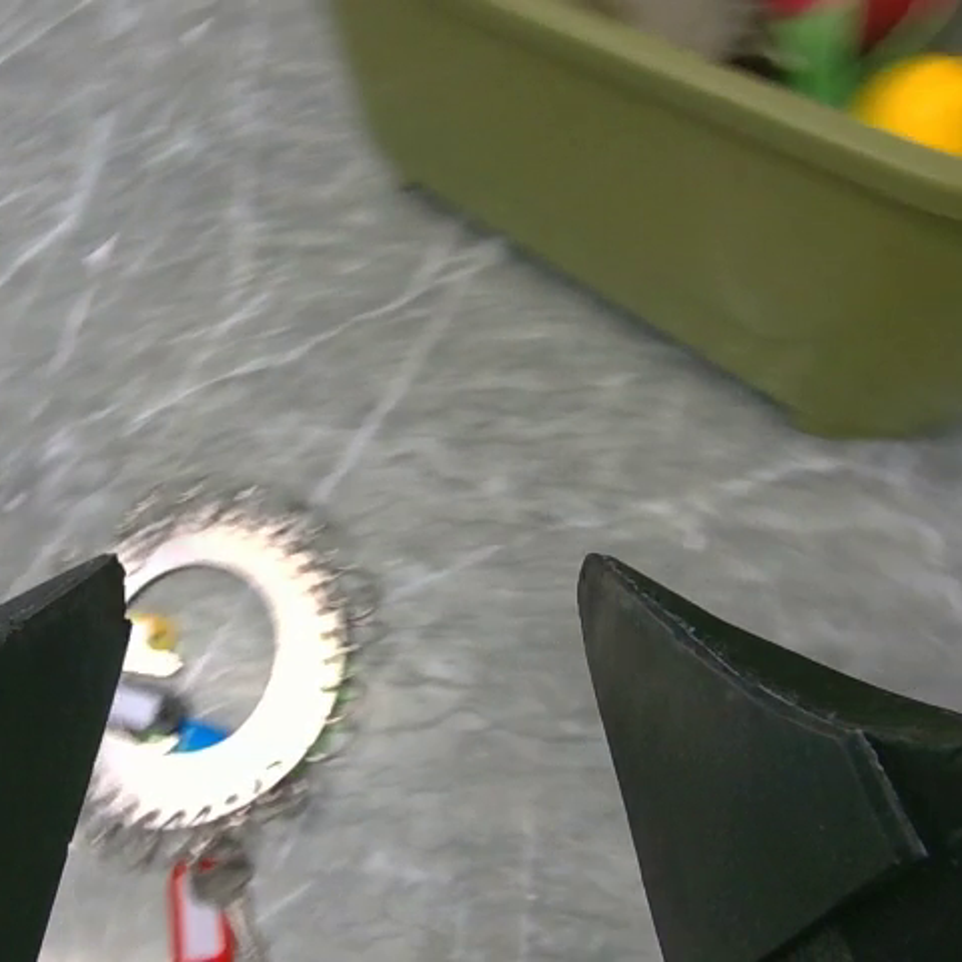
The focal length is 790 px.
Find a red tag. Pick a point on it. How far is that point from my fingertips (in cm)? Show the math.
Where the fingertips would meet: pixel (349, 575), depth ≈ 14.9 cm
Red tag: pixel (199, 926), depth ≈ 30.3 cm
Ahead = object depth − fingertip depth = 30.3 − 14.9 = 15.4 cm
Right of the fingertips ≈ -6.4 cm
Down from the fingertips ≈ 15.6 cm
Straight-line distance = √(ahead² + right² + down²) = √(15.4² + (-6.4)² + 15.6²) = 22.8 cm
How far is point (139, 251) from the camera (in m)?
0.464
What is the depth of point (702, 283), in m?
0.301
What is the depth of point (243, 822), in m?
0.317
